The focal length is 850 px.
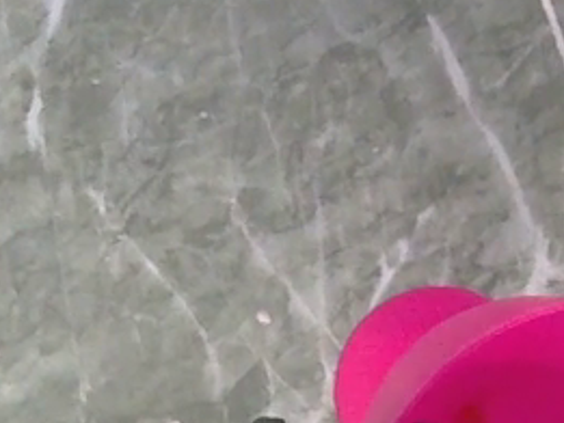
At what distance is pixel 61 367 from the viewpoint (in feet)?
0.970

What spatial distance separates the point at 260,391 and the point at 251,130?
9.1 cm

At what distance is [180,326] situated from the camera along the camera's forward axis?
296mm

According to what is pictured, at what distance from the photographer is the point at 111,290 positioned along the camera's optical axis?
297mm

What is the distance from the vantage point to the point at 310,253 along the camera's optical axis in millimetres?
298

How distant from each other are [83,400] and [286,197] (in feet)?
0.328

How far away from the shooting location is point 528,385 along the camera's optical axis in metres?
0.156

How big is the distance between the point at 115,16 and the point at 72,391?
129 millimetres

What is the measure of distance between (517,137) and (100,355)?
0.165 meters

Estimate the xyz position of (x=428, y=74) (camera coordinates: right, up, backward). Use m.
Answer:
(0.052, 0.047, -0.301)

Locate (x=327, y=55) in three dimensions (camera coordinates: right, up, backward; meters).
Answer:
(0.016, 0.053, -0.301)

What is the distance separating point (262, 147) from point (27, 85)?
8.1 centimetres

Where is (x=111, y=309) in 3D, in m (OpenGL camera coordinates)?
(-0.059, -0.035, -0.297)

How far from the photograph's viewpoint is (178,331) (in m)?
0.296

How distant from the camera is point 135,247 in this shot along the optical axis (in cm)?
29.8

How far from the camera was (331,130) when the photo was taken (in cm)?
30.0

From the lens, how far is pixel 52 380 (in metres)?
0.296
